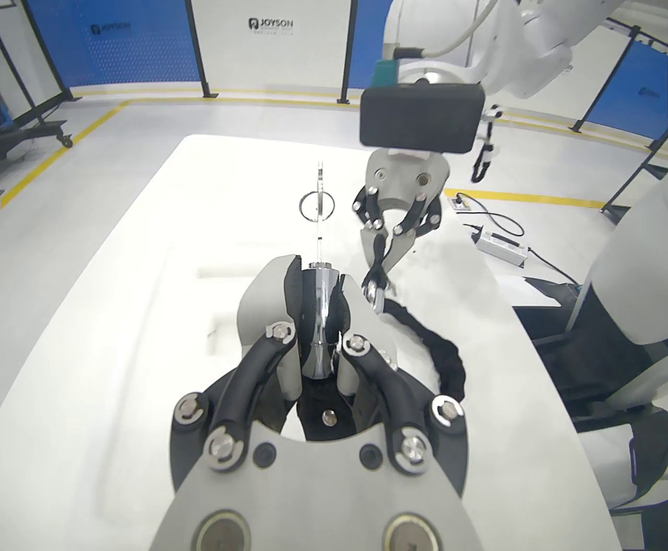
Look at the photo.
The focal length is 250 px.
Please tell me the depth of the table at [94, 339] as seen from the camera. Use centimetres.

25.4 centimetres

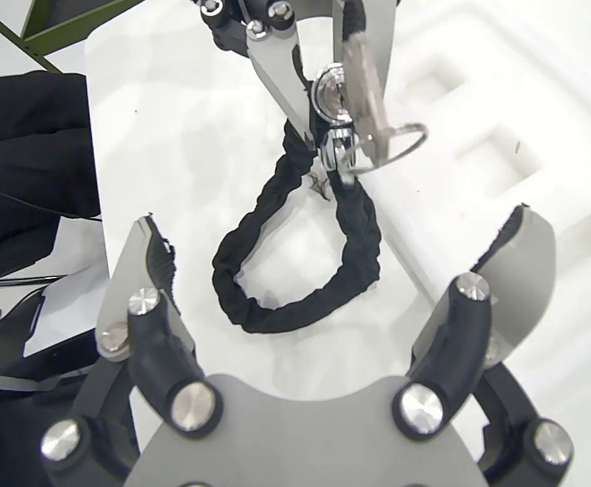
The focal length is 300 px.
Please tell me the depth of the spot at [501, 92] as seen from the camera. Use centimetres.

22.5 centimetres

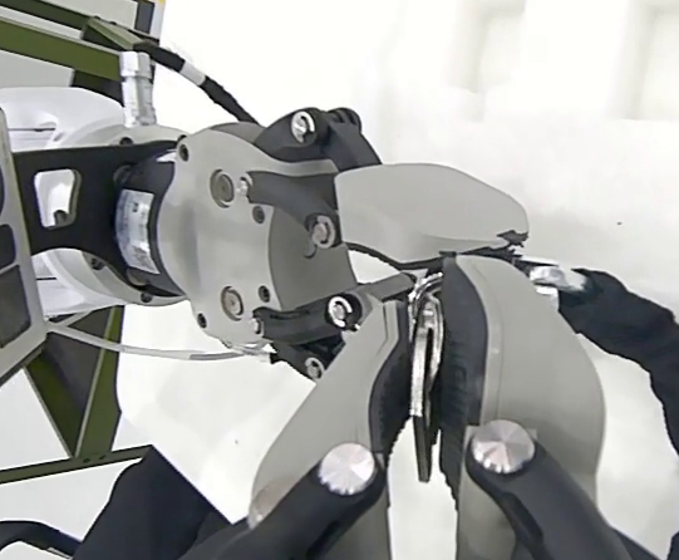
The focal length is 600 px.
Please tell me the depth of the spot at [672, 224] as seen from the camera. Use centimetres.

20.8 centimetres

